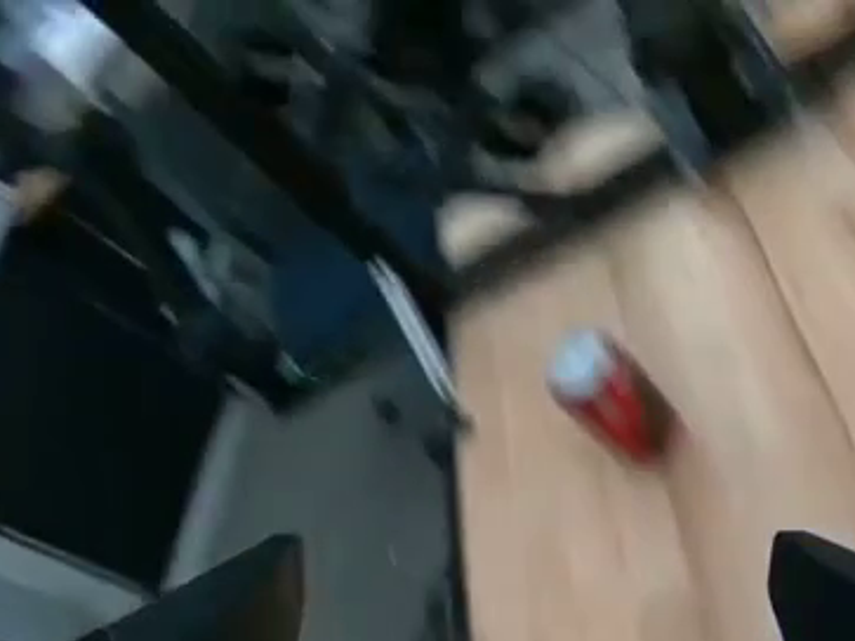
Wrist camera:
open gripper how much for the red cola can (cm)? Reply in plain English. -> 6.1 cm or so.
